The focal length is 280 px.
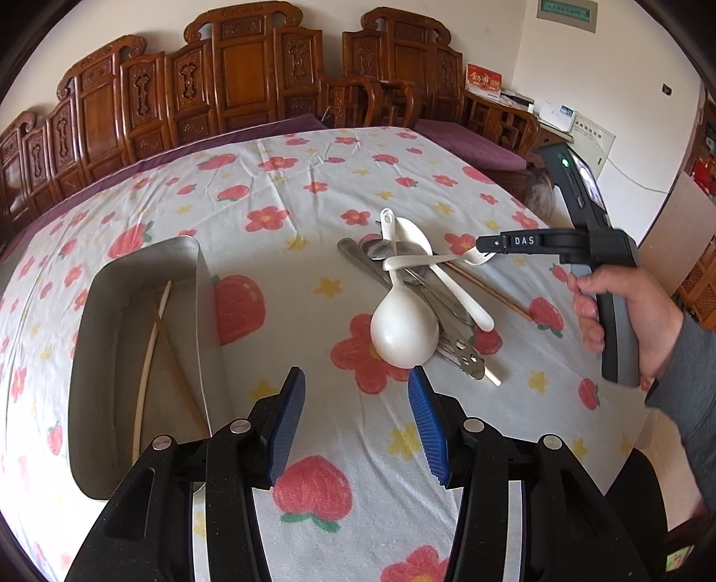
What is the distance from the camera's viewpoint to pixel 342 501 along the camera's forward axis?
5.51 inches

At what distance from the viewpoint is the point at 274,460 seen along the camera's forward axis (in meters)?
0.065

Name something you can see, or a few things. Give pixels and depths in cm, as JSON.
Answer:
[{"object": "brown wooden chopstick", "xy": [490, 291], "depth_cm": 26.0}, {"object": "big white soup ladle", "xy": [405, 329], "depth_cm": 19.7}, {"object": "long silver metal tray", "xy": [134, 358], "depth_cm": 18.0}]

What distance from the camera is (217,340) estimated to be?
19.4cm

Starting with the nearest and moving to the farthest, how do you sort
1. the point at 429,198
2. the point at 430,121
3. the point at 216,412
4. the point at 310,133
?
the point at 216,412 < the point at 429,198 < the point at 310,133 < the point at 430,121

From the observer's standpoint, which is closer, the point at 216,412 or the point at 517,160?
the point at 216,412

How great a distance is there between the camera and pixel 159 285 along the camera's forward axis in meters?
0.224

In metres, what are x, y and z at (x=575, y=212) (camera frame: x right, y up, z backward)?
(0.174, 0.074, -0.160)

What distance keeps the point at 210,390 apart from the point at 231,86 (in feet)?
4.062

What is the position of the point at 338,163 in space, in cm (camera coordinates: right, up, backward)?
(-3.2, 24.2, -42.6)

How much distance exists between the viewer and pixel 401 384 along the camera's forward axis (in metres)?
0.195

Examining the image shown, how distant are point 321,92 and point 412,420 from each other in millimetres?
1264

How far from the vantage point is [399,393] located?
0.190m

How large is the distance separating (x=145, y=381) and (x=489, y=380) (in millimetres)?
281

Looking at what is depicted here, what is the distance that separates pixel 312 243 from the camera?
285 mm

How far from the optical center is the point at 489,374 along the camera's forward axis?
199mm

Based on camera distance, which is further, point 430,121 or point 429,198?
point 430,121

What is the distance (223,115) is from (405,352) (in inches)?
47.88
